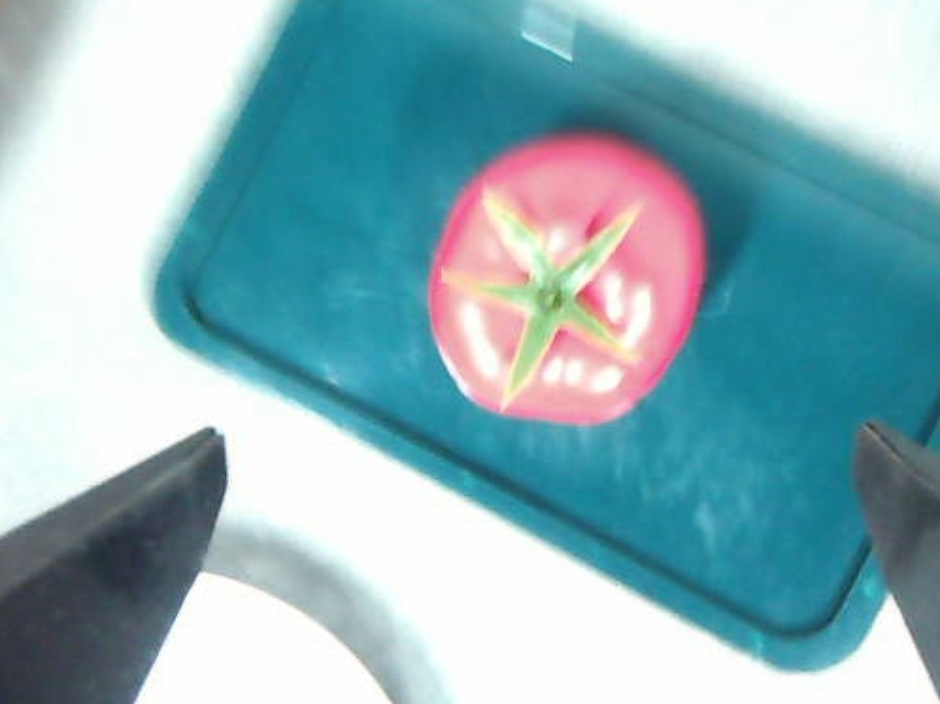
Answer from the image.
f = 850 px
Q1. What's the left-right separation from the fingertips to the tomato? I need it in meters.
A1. right 0.007 meters

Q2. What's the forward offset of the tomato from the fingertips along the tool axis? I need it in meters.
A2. ~0.094 meters

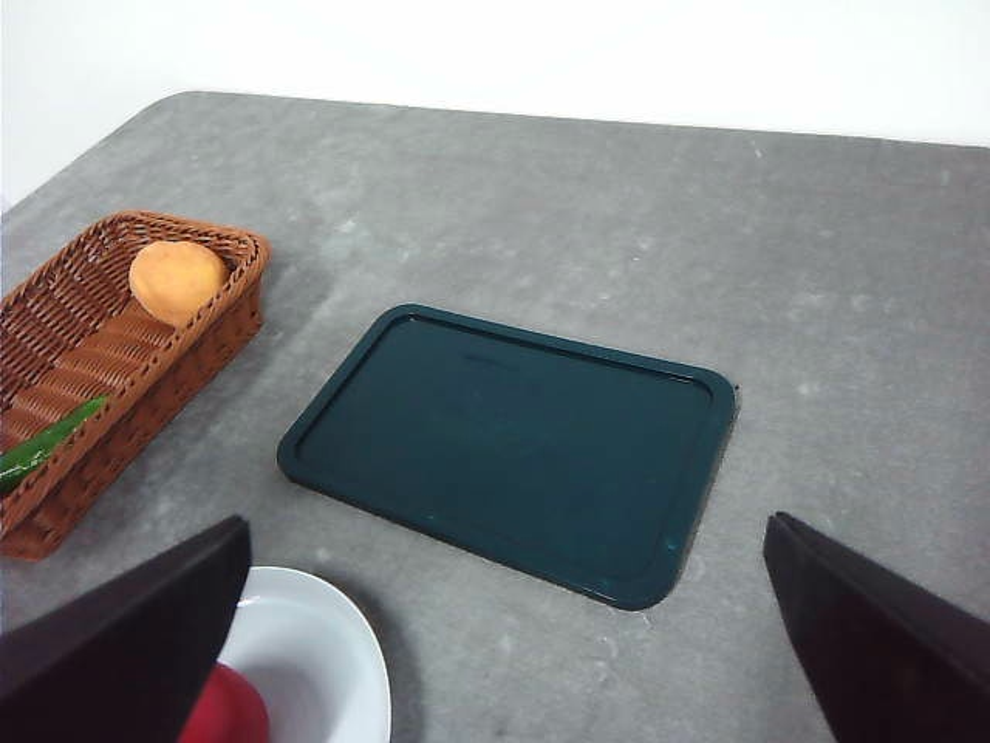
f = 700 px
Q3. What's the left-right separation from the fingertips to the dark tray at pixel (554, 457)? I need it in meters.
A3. right 0.028 meters

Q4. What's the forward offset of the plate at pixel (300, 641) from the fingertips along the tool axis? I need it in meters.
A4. ~0.190 meters

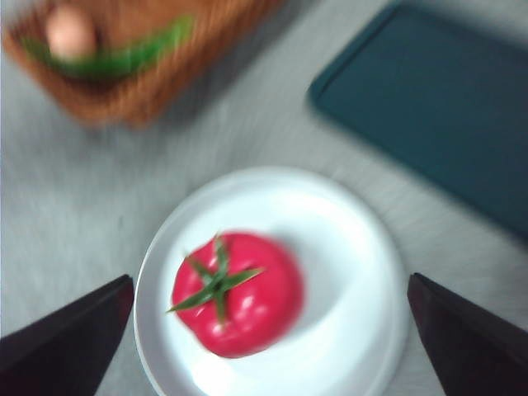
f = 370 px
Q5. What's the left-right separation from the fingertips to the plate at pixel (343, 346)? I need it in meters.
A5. right 0.047 meters

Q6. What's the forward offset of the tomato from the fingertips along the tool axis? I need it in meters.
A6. ~0.076 meters

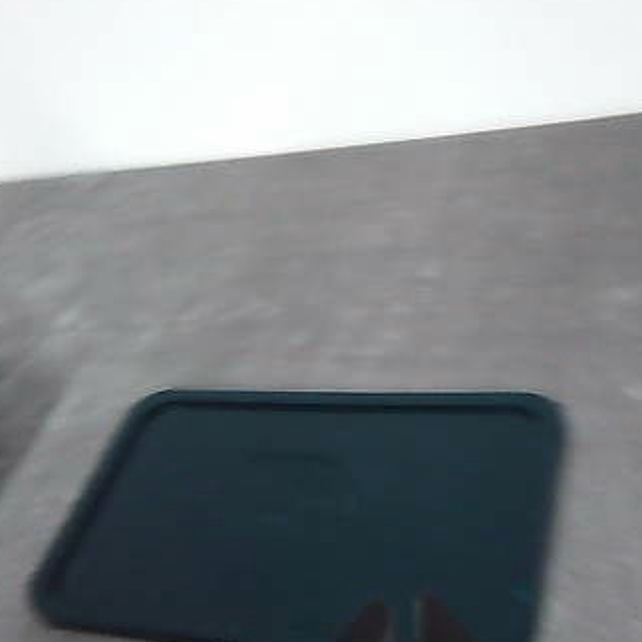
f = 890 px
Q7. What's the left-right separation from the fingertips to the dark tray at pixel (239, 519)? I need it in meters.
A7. left 0.085 meters

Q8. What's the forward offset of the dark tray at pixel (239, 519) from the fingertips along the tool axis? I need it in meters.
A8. ~0.318 meters

